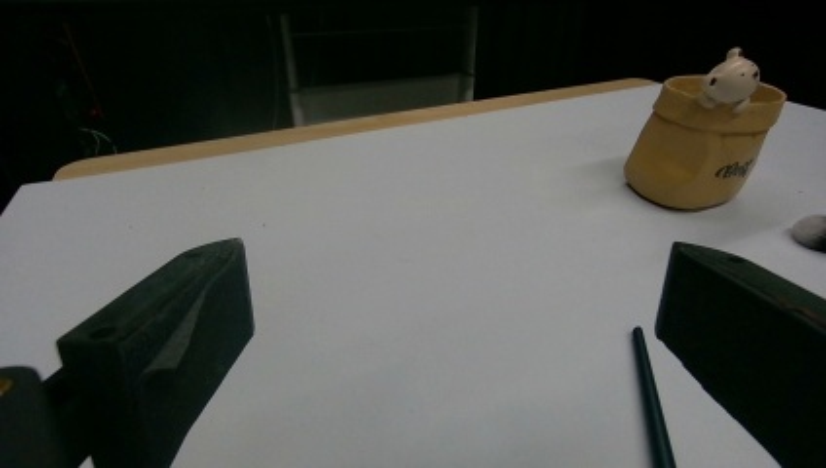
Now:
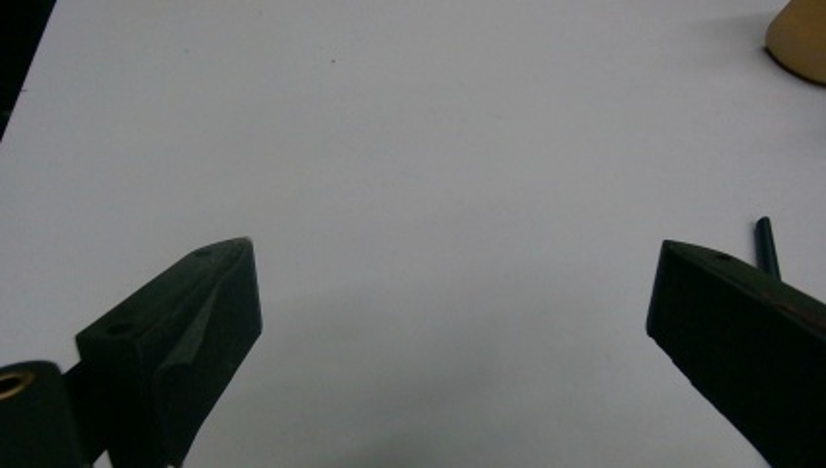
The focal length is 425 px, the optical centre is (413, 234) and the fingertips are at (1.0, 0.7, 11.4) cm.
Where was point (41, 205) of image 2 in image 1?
out of view
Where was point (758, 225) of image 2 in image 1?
[633, 334]
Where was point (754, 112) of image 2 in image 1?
[624, 236]
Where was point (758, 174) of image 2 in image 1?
[631, 288]
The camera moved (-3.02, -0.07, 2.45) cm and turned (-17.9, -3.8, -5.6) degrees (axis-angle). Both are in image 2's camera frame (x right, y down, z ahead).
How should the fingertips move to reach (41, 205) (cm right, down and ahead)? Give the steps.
Match in image 1: out of view, so can't triangulate
Depth by eye ≈ 17.6 cm
Right of the camera ≈ -15.6 cm
Down from the camera ≈ -1.2 cm
Offset = (right, down, depth) - fingertips = (-15.6, -1.2, 17.6) - (1.0, 0.7, 11.4) = (-16.6, -1.9, 6.2) cm
Between the fingers? no
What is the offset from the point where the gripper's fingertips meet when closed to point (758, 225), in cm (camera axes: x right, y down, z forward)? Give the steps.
Match in image 1: (633, 334)
Lens distortion: small
Without the rotation = (633, 334) rotated by (17.9, 3.8, 5.6) degrees = (658, 223)
Parallax in x = 658 - 758 = -100 px
Pixels from centre = 658 - 413 = 245 px
Depth = (focal length × move right - pixels from centre × move ahead) / parallax = (425 × (-3.02) - 245 × 2.45) / (-100) = (-1283.5 - 600.25) / (-100) = -1883.75 / (-100) = 18.8 cm
Right of the camera ≈ 15.5 cm
Down from the camera ≈ -0.4 cm
Offset = (right, down, depth) - fingertips = (15.5, -0.4, 18.8) - (1.0, 0.7, 11.4) = (14.5, -1.1, 7.4) cm
Between the fingers? no
